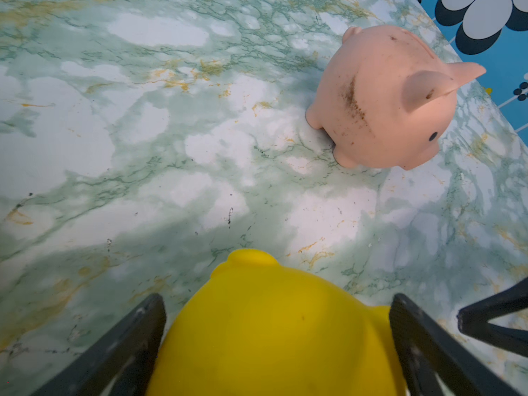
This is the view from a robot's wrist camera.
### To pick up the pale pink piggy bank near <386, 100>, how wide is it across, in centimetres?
10

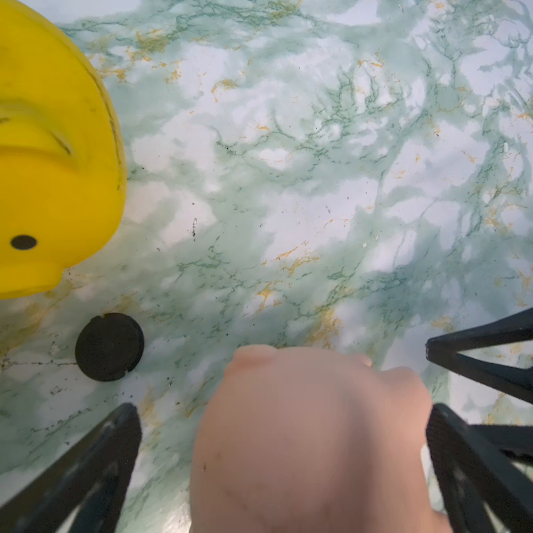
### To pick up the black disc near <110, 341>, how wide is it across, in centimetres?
3

